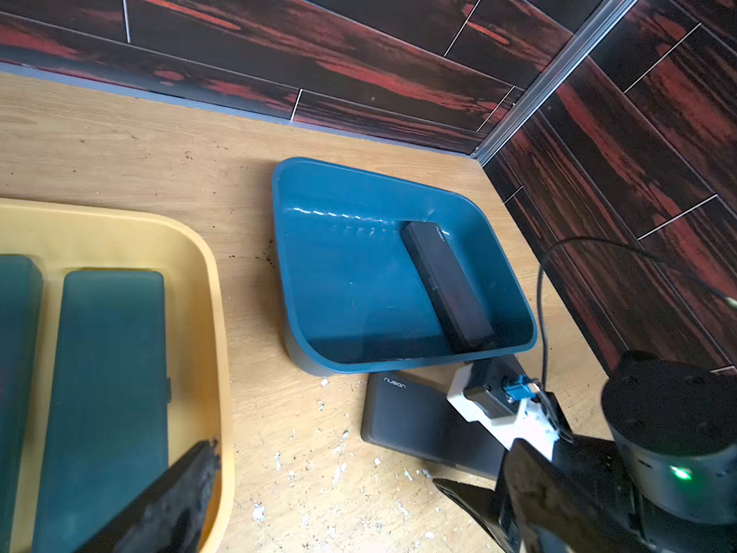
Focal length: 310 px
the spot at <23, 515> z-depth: 0.18 meters.
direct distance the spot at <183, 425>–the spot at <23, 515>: 0.09 meters.
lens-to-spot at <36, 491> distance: 0.19 meters.
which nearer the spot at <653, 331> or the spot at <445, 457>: The spot at <445, 457>.
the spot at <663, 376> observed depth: 0.19 meters.
